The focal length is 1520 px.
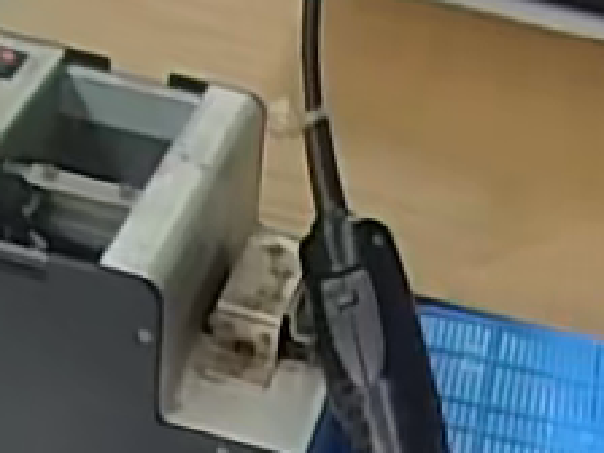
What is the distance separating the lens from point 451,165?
2.688 feet

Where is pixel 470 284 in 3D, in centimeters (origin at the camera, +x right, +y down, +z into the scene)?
(8.3, 2.9, 74.5)

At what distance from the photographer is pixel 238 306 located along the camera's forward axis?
0.568 m

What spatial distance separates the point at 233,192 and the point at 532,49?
43.4 centimetres

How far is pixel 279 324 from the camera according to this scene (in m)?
0.567

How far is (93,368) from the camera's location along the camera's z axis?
54.1 cm

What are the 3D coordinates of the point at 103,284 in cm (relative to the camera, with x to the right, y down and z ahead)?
(-6.7, 2.0, 51.6)

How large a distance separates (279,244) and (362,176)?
0.203 m

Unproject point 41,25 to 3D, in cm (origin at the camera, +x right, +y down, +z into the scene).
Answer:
(-15.8, -12.2, 94.0)

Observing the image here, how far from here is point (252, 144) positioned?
58.9 centimetres

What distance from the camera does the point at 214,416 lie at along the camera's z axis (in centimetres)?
54.8

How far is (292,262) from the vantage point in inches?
22.77

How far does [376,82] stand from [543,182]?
0.129 meters

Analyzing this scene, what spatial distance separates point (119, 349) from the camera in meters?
0.531

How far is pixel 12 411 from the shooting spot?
567mm

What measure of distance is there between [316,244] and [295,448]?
0.077 metres
